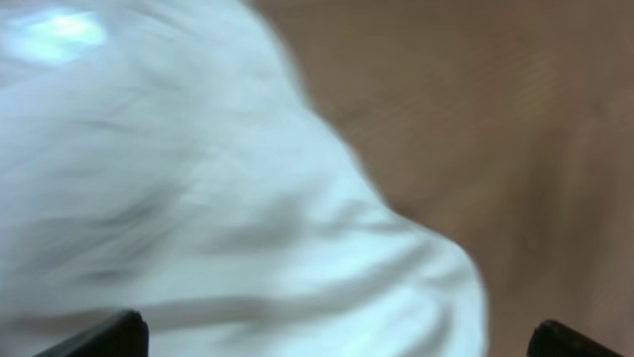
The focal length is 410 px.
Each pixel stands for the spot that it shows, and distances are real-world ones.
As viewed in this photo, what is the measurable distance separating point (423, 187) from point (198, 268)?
8.54 inches

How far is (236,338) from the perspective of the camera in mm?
313

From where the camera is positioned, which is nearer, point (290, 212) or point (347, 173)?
point (290, 212)

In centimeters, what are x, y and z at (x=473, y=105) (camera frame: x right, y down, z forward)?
(16.5, -7.7, 41.8)

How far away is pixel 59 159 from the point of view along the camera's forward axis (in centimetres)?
27.7

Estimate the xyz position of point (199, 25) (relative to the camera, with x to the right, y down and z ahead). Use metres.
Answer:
(-0.089, -0.116, 0.316)

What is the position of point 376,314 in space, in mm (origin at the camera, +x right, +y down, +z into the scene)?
(53, 122, 356)

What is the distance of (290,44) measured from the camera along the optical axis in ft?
1.129

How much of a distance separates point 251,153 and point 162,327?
14.4cm

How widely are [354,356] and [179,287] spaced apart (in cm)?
16.1

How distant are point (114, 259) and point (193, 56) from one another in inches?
6.20

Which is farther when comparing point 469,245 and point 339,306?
point 469,245

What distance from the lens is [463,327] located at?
39.7cm

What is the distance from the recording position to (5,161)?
0.266 meters

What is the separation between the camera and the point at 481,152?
0.419m

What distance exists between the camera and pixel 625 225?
0.514 m

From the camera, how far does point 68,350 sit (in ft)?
0.240

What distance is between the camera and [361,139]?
1.196 feet

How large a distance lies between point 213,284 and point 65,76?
0.176m

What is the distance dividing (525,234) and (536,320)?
100mm

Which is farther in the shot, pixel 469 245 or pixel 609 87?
pixel 609 87

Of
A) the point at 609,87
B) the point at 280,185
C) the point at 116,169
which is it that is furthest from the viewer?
the point at 609,87

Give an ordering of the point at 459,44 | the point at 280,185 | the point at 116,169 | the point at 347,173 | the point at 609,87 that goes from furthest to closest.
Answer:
the point at 609,87 > the point at 459,44 > the point at 347,173 > the point at 280,185 > the point at 116,169
